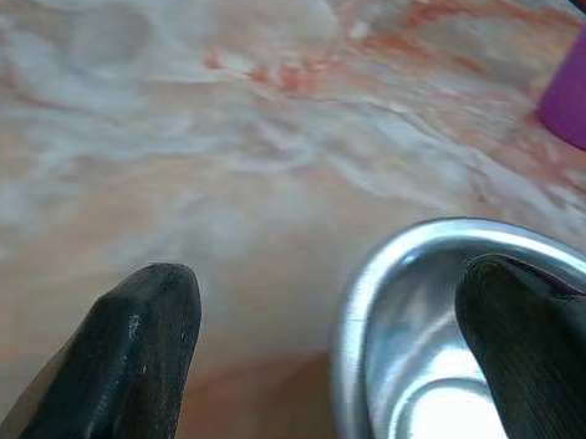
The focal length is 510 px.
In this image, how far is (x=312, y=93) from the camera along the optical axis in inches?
10.29

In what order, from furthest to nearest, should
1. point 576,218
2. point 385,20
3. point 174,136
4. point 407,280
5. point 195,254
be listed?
point 385,20, point 576,218, point 174,136, point 195,254, point 407,280

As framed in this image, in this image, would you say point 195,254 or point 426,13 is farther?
point 426,13

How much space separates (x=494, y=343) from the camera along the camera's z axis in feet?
0.296

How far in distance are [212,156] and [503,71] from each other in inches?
9.89

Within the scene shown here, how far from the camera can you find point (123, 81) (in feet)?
0.730

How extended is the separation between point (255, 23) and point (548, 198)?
7.42 inches

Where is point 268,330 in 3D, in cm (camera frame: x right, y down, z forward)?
(-0.7, 3.4, 15.2)

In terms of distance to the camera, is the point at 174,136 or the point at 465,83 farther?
the point at 465,83

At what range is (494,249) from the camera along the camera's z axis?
0.145 m

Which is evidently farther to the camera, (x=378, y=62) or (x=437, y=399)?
(x=378, y=62)

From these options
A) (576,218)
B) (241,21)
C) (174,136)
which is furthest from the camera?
(241,21)

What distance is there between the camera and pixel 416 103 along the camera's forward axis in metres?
0.287

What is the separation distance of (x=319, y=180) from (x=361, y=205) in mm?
20

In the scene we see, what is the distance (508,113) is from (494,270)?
251 mm

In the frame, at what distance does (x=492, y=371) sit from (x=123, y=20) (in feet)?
0.799

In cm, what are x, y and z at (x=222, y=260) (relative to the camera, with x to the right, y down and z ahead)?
(-2.3, 1.4, 16.6)

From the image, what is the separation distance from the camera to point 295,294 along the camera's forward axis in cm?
16.5

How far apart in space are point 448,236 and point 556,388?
0.071 m

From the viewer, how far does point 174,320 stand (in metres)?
0.085

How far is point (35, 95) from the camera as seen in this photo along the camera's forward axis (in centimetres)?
20.1

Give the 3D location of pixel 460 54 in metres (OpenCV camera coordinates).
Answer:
(0.118, -0.116, 0.359)

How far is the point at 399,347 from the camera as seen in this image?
142 mm
